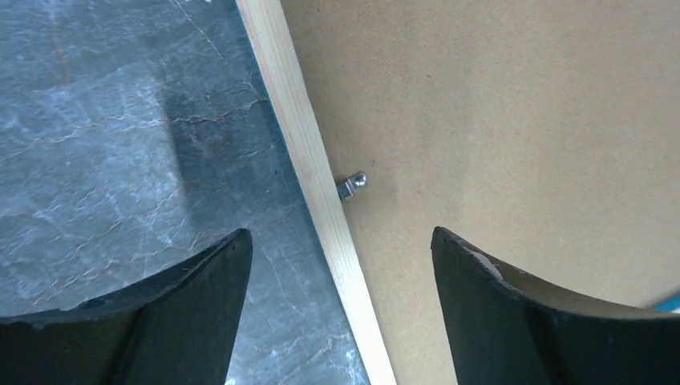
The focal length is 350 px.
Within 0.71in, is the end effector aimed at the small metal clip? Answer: yes
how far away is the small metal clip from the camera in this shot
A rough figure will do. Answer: 7in or so.
